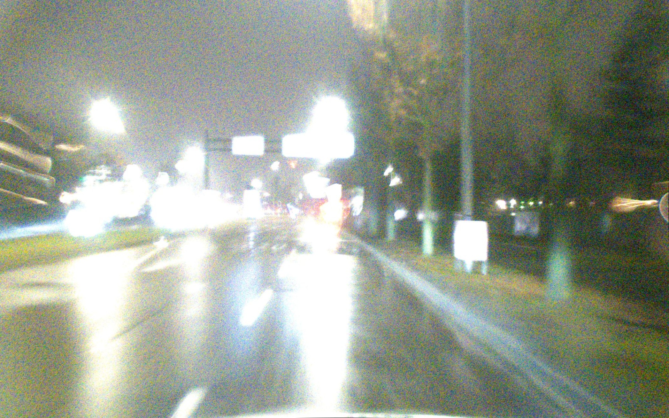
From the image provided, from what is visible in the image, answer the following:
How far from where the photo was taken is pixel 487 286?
10.4m

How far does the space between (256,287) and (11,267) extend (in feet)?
99.0

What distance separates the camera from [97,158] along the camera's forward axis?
57682mm

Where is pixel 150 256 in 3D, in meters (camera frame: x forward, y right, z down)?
(17.84, -6.03, 1.55)

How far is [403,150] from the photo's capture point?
26.7 m

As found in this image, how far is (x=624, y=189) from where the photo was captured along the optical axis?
2877 centimetres

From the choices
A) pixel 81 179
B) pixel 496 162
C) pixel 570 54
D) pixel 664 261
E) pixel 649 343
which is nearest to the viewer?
pixel 649 343

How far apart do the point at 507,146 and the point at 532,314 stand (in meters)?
35.4

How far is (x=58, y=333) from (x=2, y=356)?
98 centimetres

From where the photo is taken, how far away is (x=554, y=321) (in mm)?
7199

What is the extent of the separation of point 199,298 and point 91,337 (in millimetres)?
2943

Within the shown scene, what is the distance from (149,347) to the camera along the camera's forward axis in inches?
241

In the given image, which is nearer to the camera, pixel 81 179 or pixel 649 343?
pixel 649 343

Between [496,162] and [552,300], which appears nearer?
[552,300]

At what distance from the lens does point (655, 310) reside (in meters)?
8.16

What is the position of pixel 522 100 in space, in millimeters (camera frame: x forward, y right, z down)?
(17415, 5636, -3106)

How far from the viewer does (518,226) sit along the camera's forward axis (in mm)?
40105

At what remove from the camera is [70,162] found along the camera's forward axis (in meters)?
48.3

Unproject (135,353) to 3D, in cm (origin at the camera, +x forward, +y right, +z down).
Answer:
(612, -223, 153)

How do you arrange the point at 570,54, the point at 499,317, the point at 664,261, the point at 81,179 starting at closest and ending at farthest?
the point at 499,317 < the point at 570,54 < the point at 664,261 < the point at 81,179

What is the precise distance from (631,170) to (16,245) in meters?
29.2

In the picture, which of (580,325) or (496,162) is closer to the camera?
(580,325)

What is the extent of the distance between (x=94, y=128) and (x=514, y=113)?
50.2m
